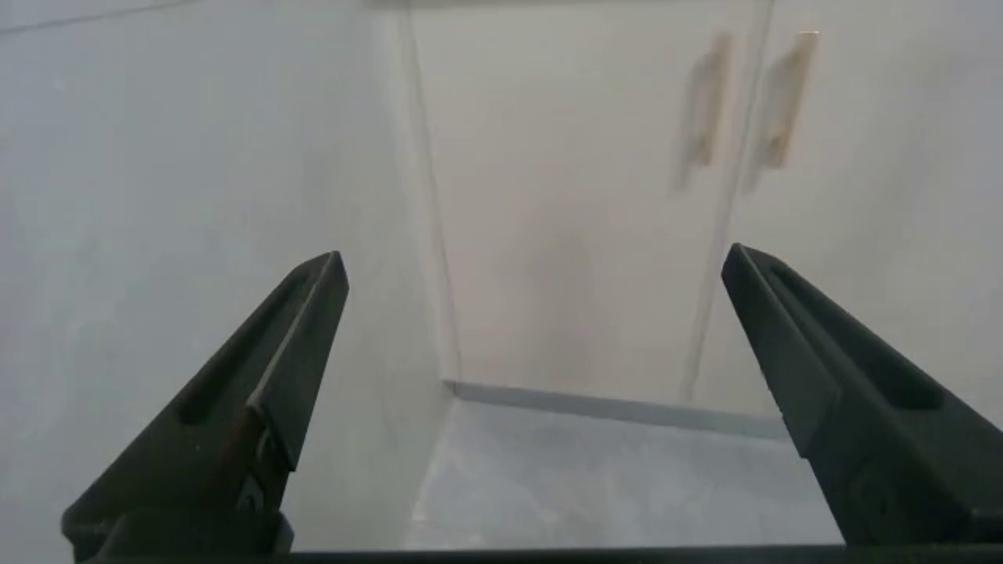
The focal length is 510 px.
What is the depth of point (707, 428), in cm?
89.6
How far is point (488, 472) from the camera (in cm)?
87.1
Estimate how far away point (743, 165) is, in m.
0.578
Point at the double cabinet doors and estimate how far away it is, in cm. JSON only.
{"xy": [629, 204], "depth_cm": 63.4}
